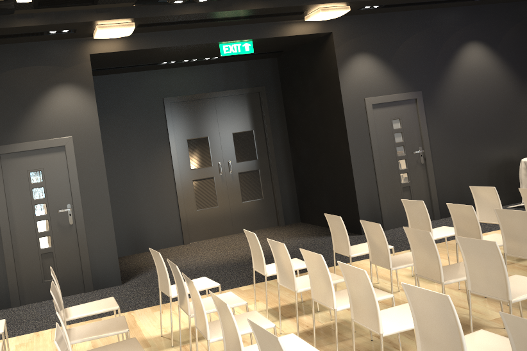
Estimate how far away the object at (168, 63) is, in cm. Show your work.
Endpoints: (158, 63), (181, 61)
True size ≈ 40.3 cm
Size in pixels = √((181 - 158)² + (63 - 61)²) = 23 px
Focal length ≈ 570 px
Distance = focal length · true size / size in pixels = 570 · 40.3 / 23 = 998.7 cm
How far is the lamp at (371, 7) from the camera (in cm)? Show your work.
Endpoints: (361, 8), (380, 6)
True size ≈ 30.3 cm
Size in pixels = √((380 - 361)² + (8 - 6)²) = 19 px
Distance = focal length · true size / size in pixels = 570 · 30.3 / 19 = 909.0 cm
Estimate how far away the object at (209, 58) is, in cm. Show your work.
Endpoints: (198, 60), (219, 57)
True size ≈ 37.5 cm
Size in pixels = √((219 - 198)² + (60 - 57)²) = 21 px
Distance = focal length · true size / size in pixels = 570 · 37.5 / 21 = 1017.9 cm
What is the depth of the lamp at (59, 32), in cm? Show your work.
Endpoints: (46, 32), (75, 30)
True size ≈ 38.4 cm
Size in pixels = √((75 - 46)² + (32 - 30)²) = 29 px
Distance = focal length · true size / size in pixels = 570 · 38.4 / 29 = 754.8 cm
